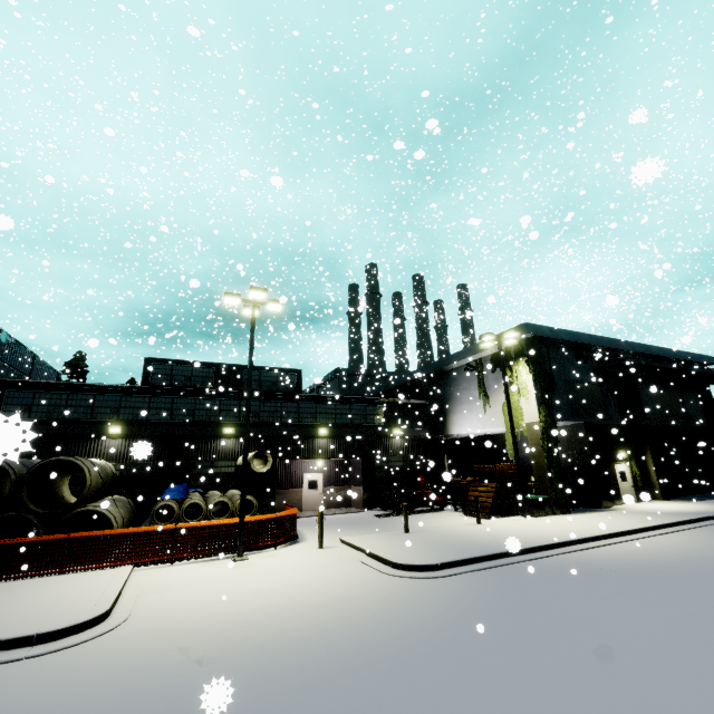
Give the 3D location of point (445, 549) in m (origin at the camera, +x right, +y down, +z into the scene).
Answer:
(3.06, 6.65, 12.33)

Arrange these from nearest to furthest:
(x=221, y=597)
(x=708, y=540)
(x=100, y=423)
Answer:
1. (x=221, y=597)
2. (x=708, y=540)
3. (x=100, y=423)

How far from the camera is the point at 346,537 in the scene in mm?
14883

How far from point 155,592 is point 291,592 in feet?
12.4

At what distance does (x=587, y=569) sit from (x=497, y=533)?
439cm

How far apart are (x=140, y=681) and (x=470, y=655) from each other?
537 cm

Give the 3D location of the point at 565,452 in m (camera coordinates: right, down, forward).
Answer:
(13.62, 6.25, 23.38)

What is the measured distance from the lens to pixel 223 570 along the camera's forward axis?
36.8ft

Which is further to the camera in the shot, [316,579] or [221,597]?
[316,579]

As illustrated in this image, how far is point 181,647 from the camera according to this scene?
668 centimetres

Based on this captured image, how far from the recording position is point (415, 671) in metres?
5.66

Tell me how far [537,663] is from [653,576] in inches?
260

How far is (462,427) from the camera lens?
87.4ft

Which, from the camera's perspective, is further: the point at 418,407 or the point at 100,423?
the point at 418,407

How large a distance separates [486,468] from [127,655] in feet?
60.4

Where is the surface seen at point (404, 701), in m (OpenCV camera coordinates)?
(0.66, 4.78, 4.96)

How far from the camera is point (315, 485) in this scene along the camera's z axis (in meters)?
25.5

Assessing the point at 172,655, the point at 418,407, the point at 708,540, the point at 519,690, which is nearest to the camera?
the point at 519,690

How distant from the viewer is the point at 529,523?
1664 centimetres

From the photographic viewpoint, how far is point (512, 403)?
22391 millimetres

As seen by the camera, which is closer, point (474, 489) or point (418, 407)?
point (474, 489)

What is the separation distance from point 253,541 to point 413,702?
32.9 feet

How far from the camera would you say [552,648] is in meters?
6.19
